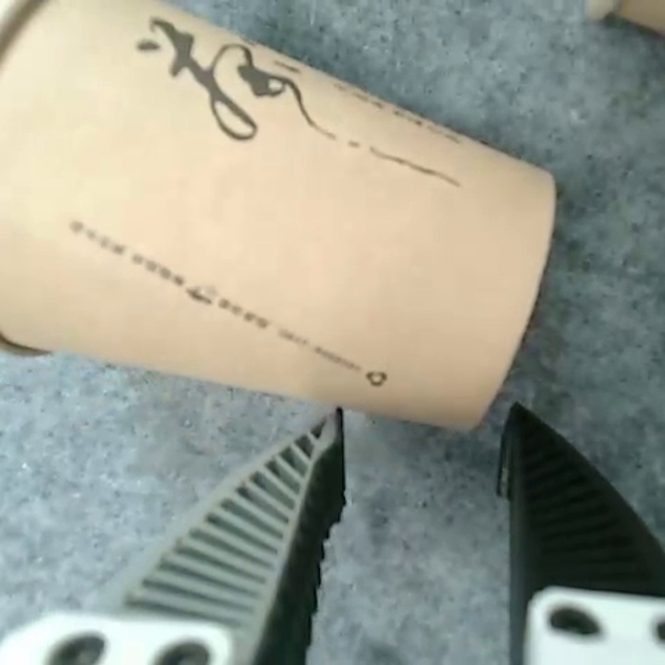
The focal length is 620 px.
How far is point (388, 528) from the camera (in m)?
0.154
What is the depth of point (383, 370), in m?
0.104
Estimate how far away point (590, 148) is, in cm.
15.0
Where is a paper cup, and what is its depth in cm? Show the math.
Location: (273, 236)
Opposite edges: (217, 381), (275, 51)
Size in pixels = √((275 − 217)² + (381 − 51)²) = 335 px
Real size ≈ 5.6 cm
Depth = focal length × real size ÷ size in pixels = 620 × 5.6 ÷ 335 = 10.4 cm
